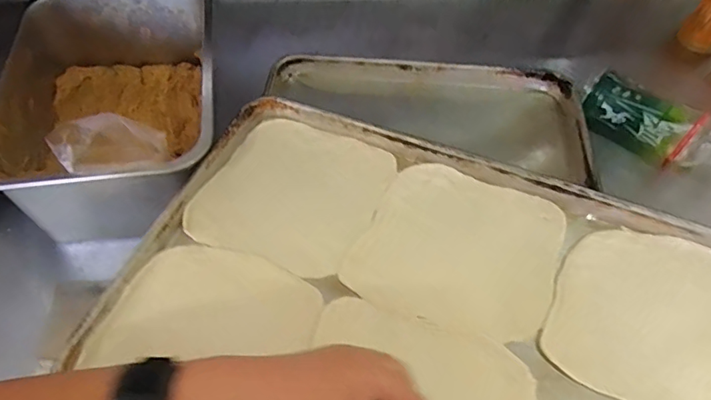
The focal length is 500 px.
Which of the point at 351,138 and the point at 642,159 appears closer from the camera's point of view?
the point at 351,138

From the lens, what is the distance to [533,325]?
0.477 m

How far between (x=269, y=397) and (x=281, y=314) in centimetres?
18.1

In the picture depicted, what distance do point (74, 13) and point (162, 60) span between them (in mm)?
138

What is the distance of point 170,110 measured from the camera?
0.718m

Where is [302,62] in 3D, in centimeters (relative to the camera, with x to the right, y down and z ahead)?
(-7.7, -19.4, 72.3)

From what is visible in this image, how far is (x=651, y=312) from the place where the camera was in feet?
1.597

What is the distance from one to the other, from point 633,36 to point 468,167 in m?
0.734

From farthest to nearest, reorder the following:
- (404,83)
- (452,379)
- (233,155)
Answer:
1. (404,83)
2. (233,155)
3. (452,379)

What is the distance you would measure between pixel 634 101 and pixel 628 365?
16.10 inches

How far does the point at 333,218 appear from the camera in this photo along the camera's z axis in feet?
1.754

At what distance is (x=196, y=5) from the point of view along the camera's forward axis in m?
0.730

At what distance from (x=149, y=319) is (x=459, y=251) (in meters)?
0.316

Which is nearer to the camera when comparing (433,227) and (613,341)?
(613,341)

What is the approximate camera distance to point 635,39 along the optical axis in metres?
1.092

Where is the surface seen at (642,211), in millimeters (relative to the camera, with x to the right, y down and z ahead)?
(290, 13, 539)

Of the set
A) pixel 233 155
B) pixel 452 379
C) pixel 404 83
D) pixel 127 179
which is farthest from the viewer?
pixel 404 83

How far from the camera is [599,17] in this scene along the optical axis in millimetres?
1061

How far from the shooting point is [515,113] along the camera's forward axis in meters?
0.696

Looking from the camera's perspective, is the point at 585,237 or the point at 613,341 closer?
the point at 613,341

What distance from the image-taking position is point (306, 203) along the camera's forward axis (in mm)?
540

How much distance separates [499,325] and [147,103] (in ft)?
1.910

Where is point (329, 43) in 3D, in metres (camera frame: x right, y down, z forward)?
(-0.049, -0.281, 0.926)
